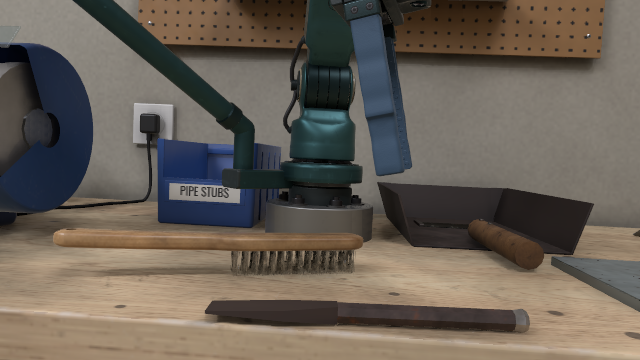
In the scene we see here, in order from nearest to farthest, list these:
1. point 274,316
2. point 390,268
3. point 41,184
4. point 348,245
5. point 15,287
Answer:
point 274,316 < point 15,287 < point 348,245 < point 390,268 < point 41,184

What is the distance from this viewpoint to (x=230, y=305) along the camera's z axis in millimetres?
304

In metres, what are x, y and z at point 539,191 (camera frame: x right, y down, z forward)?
(0.434, 0.023, 0.912)

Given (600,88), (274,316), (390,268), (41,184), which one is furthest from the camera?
(600,88)

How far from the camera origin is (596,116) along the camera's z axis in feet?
2.948

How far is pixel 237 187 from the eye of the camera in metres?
0.566

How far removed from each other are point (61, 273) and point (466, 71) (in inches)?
30.85

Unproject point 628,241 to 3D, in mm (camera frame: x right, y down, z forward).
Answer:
(483, 96, 723)

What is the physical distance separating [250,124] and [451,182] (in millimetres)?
496

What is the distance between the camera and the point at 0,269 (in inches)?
15.60

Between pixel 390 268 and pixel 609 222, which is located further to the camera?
pixel 609 222

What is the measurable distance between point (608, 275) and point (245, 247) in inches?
13.48

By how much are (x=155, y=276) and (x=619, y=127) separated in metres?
0.898

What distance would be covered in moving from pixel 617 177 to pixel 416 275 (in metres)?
0.676

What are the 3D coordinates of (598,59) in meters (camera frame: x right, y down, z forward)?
(0.539, -0.233, 0.893)

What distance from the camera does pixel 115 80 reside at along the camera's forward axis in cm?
95.9

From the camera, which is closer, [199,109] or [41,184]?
[41,184]

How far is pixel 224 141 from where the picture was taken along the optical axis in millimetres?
950

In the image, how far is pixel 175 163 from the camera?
2.437 feet

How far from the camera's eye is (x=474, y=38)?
0.884 metres

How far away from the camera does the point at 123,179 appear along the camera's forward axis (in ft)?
3.177

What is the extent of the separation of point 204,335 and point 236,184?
0.940ft

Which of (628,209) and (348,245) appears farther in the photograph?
(628,209)
